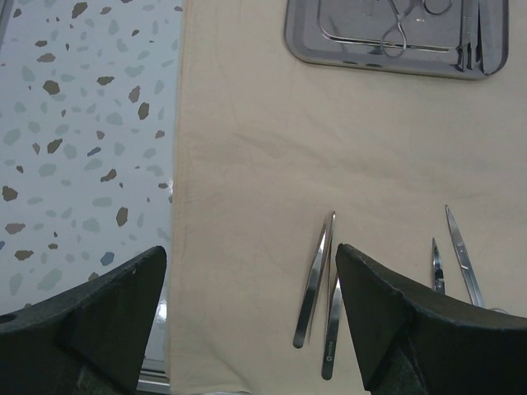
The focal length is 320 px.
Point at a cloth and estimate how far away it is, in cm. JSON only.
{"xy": [288, 140], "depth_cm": 34.3}
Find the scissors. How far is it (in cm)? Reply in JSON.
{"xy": [396, 28], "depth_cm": 36.3}
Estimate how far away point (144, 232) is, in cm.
33.2
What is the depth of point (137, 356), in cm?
11.4
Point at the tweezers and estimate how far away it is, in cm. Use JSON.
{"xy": [323, 253], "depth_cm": 32.1}
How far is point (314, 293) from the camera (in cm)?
31.4
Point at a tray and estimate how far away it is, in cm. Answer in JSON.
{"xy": [328, 32], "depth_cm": 36.3}
